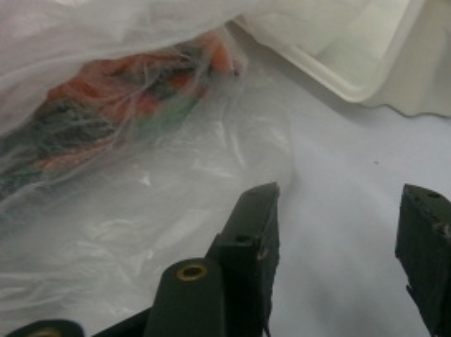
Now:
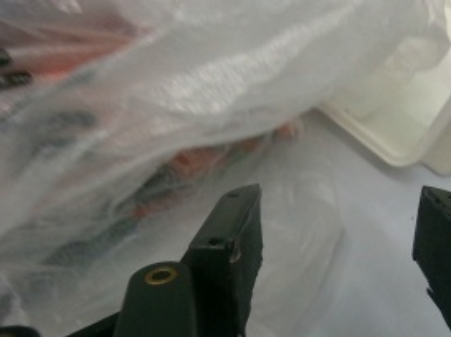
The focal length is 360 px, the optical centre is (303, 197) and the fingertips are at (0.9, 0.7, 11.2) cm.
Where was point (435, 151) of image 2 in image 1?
[397, 85]
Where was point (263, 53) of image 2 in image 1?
out of view
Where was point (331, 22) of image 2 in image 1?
out of view
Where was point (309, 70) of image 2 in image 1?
out of view
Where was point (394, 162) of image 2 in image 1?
[350, 98]
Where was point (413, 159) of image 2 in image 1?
[371, 92]
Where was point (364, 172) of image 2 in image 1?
[321, 115]
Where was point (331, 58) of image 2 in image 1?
out of view
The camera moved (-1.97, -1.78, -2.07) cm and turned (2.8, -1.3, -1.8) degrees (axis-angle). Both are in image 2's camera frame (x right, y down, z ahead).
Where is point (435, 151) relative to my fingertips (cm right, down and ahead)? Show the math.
Match in image 1: (397, 85)
Lens distortion: small
Corrected for the turn = (397, 85) rotated by (-2.8, 1.3, 1.8) degrees = (408, 106)
Shift in y = 106 - 151 = -45 px
Pixels from centre = 106 - 197 = -91 px
Depth = (focal length · move down - pixels from centre · move ahead) / shift = (360 · (-1.78) - (-91) · (-2.07)) / (-45) = (-640.8 - 188.37) / (-45) = -829.17 / (-45) = 18.4 cm
Right of the camera = (x - centre x) · depth / focal length = (435 - 303) · 18.4 / 360 = 6.7 cm
Down from the camera = (y - centre y) · depth / focal length = (151 - 197) · 18.4 / 360 = -2.4 cm
Offset = (right, down, depth) - fingertips = (6.7, -2.4, 18.4) - (0.9, 0.7, 11.2) = (5.8, -3.1, 7.2) cm
Between the fingers? no
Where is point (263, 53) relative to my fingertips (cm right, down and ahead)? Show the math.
Match in image 1: out of view, so can't triangulate
Estimated depth ≈ 13.1 cm
Right of the camera = (x - centre x) · depth / focal length = (263 - 303) · 13.1 / 360 = -1.5 cm
Down from the camera = (y - centre y) · depth / focal length = (53 - 197) · 13.1 / 360 = -5.2 cm
Offset = (right, down, depth) - fingertips = (-1.5, -5.2, 13.1) - (0.9, 0.7, 11.2) = (-2.4, -5.9, 1.9) cm
Between the fingers? no
